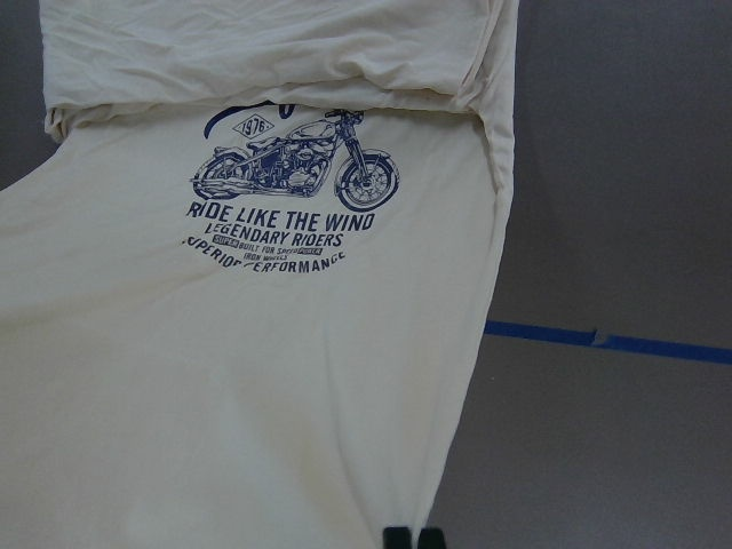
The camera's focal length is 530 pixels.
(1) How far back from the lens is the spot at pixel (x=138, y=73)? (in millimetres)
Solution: 477 millimetres
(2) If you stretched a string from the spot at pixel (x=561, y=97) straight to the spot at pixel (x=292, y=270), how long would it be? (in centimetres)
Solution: 23.8 centimetres
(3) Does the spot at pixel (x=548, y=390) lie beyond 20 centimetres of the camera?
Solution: yes
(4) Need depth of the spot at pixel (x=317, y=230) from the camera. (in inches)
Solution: 15.9 inches
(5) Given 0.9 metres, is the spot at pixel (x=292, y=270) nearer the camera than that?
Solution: yes
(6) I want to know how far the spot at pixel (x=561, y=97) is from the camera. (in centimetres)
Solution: 39.3 centimetres
